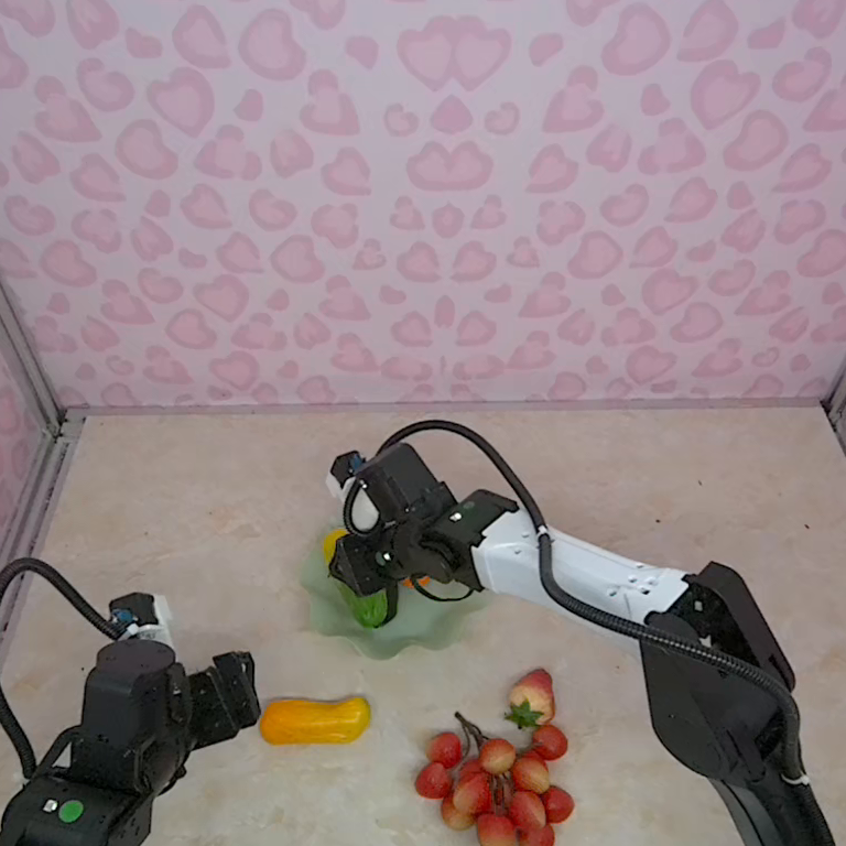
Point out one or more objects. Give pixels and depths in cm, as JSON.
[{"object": "yellow orange fake mango", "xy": [342, 719], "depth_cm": 88.8}, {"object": "red fake strawberry", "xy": [531, 697], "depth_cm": 89.0}]
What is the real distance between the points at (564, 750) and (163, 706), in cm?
45.9
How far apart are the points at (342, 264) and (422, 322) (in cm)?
14.4
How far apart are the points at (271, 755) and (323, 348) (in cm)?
57.2
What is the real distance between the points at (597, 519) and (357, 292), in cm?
44.5
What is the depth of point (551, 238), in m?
1.061
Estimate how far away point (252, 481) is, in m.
1.154
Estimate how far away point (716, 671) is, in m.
0.492
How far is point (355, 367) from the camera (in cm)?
121.2
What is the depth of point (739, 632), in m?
0.577
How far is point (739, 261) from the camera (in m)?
1.085
